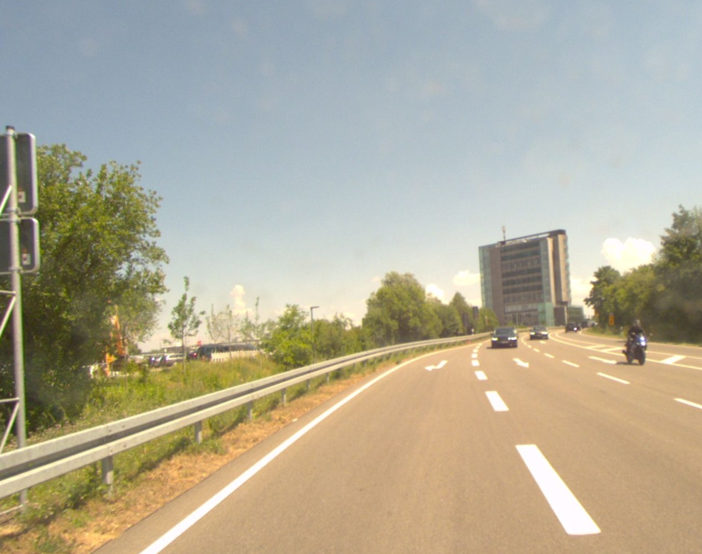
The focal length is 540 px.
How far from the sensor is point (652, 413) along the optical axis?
27.9 feet

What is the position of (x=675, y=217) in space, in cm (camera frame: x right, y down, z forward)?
(2487, -462, 3779)

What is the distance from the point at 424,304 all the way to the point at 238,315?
39873mm

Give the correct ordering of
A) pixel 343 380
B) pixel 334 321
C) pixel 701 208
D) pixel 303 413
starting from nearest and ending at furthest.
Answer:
pixel 303 413 < pixel 343 380 < pixel 701 208 < pixel 334 321

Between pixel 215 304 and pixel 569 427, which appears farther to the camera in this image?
pixel 215 304

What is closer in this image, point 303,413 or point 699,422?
point 699,422

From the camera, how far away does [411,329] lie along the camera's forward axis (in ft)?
234

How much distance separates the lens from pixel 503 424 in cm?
861

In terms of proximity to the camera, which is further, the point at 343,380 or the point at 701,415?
the point at 343,380

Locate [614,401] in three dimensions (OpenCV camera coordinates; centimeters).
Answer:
(546, 257, 1008)

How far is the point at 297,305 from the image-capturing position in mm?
38260

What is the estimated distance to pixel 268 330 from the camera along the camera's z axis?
3653 centimetres

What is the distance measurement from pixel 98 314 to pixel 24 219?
10.6 m

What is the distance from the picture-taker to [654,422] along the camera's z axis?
7.82 meters

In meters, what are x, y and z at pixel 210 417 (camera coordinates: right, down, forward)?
(-1.87, 2.01, 7.83)

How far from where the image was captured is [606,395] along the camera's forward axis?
1109 cm

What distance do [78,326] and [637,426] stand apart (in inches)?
526

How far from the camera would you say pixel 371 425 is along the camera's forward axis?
9243mm

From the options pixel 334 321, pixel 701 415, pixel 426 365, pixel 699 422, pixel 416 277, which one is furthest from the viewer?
pixel 416 277

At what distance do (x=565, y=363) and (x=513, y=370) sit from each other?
3.23m

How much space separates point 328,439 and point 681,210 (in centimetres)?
3972

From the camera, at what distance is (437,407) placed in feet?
35.9

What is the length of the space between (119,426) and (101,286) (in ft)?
32.0
